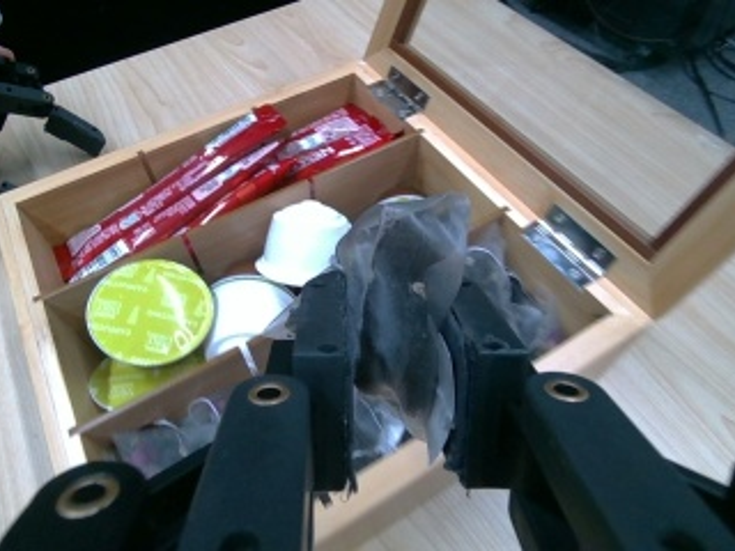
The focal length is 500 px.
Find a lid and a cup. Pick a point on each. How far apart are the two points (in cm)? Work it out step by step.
Lid: at (150, 313), depth ≈ 21.9 cm
Cup: at (308, 226), depth ≈ 23.7 cm
Offset across the image ≈ 7.9 cm
Depth offset = 23.7 - 21.9 = 1.8 cm
Distance = √(offset across the image² + depth offset²) = √(7.9² + 1.8²) = 8.1 cm
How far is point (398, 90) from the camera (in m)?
0.296
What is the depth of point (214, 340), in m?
0.224
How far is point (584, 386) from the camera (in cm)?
7.3
